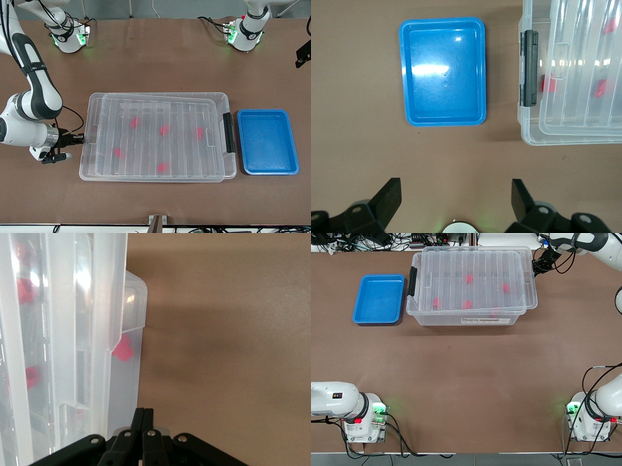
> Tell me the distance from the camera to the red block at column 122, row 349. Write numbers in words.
Twenty-nine centimetres
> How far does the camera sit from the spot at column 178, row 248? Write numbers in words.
Twenty-six centimetres
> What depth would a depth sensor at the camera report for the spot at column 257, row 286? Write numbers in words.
Twenty-three centimetres
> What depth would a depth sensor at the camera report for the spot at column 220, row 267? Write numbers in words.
Twenty-five centimetres
